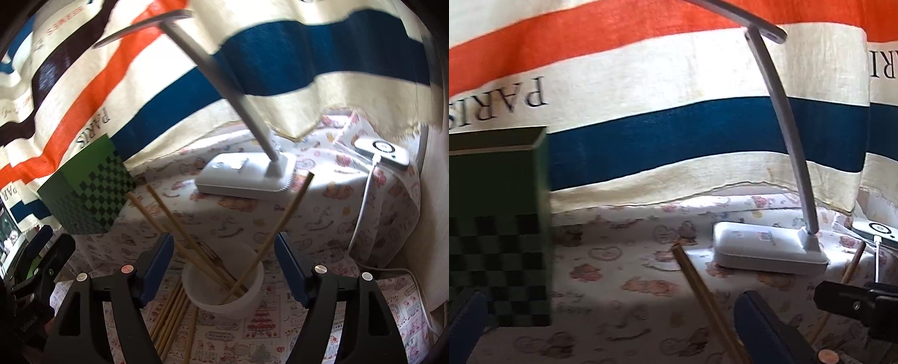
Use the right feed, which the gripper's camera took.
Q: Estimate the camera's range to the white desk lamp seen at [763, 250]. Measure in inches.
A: 11.8
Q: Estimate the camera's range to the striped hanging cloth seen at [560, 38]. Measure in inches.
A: 11.4
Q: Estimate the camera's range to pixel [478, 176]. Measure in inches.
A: 5.8
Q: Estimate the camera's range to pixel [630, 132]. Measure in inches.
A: 12.6
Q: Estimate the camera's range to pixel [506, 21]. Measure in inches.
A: 9.1
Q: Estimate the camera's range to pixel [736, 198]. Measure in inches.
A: 15.6
